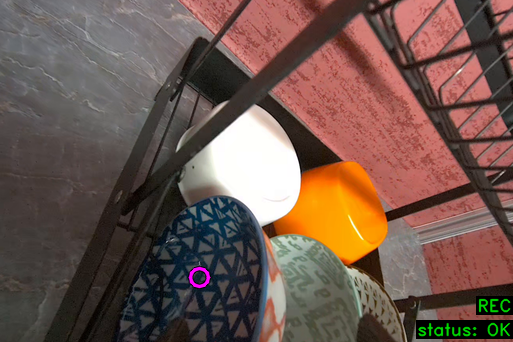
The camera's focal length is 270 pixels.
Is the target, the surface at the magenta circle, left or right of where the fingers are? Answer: left
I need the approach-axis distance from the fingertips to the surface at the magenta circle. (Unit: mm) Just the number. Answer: 76
